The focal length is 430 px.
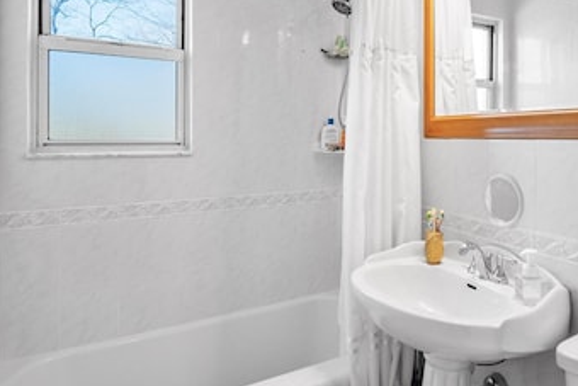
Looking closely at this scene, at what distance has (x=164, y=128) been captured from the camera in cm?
223

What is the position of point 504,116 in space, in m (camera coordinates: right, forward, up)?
(0.71, 1.28, 0.25)

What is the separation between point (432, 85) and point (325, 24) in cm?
90

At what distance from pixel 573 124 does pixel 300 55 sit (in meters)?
1.50

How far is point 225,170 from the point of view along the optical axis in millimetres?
2224

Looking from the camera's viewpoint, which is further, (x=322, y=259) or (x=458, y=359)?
(x=322, y=259)

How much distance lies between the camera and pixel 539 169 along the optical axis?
3.84ft

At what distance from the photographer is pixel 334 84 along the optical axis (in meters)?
2.33

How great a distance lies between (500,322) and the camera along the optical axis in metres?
0.99

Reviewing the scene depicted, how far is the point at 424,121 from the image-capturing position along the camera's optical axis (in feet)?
5.51

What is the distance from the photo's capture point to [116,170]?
209 centimetres

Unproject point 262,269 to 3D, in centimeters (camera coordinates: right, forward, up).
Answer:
(-10, 235, -37)

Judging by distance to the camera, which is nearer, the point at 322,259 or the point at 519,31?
the point at 519,31

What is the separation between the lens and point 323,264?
247 cm

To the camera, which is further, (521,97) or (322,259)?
(322,259)

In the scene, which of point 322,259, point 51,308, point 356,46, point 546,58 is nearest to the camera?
point 546,58

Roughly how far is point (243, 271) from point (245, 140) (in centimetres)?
65

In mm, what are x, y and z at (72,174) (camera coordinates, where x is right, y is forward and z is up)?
(-849, 2039, 99)

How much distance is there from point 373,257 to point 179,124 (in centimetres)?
120

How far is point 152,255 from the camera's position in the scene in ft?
7.12

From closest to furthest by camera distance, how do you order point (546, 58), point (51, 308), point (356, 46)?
point (546, 58) → point (356, 46) → point (51, 308)

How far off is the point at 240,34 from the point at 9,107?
0.94 m

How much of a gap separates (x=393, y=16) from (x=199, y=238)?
1368 millimetres
